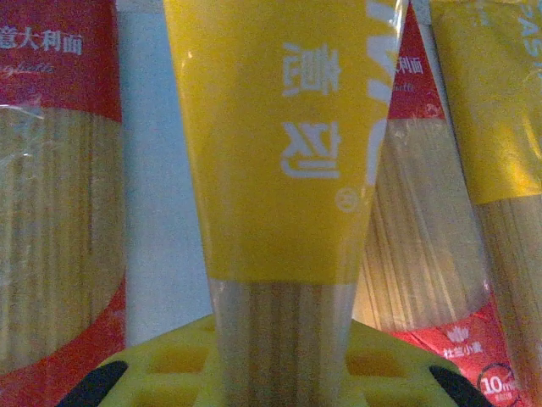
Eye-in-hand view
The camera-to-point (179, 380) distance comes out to 0.06 m.
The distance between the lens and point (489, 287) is 0.17 m.
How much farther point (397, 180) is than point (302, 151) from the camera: 0.13 m.
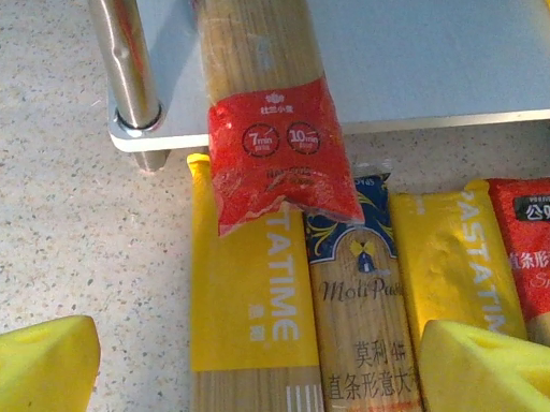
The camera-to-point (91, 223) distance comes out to 0.29 m.
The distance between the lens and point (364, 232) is 0.29 m.
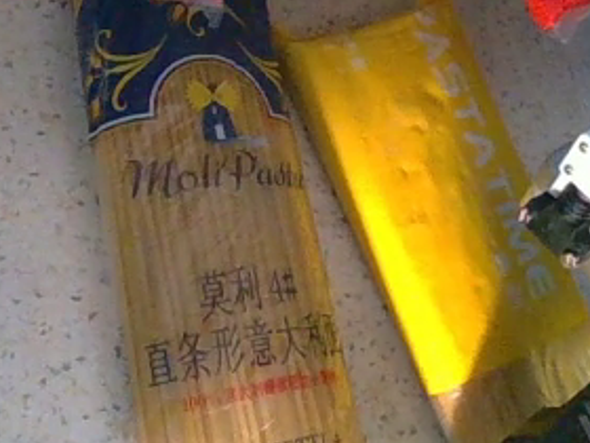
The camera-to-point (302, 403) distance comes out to 0.25 m.
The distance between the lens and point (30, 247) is 0.26 m.
